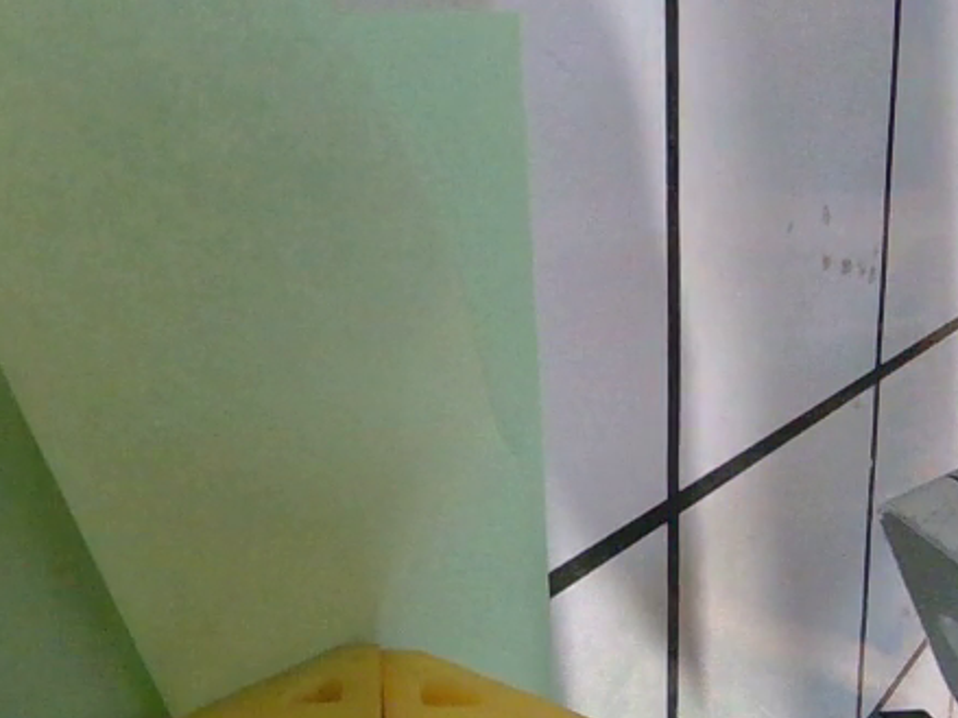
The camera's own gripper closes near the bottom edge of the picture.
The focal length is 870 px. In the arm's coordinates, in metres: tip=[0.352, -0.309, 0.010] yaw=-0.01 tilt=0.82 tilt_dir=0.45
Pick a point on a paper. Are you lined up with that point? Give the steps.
Paper: pixel (171, 180)
Spot straight below the gripper: (356, 687)
Gap right in the image ≈ -0.024 m
Gap up in the image ≈ 0.053 m
Image right, in the arm's axes = (cos(yaw), sin(yaw)) = (cos(-0.01), sin(-0.01)) = (1.000, -0.010)
Image up, in the arm's axes = (-sin(yaw), cos(yaw)) = (0.010, 1.000)
Move = gap right × image right + gap up × image up = -0.024 × (1.000, -0.010) + 0.053 × (0.010, 1.000) = (-0.023, 0.053) m
New position = tip + move = (0.352, -0.309) + (-0.023, 0.053) = (0.329, -0.256) m
Length of the move = √((-0.023)² + 0.053²) = 0.058 m
Lined up (within 0.02 m)? 0.058 ≥ 0.02, so no
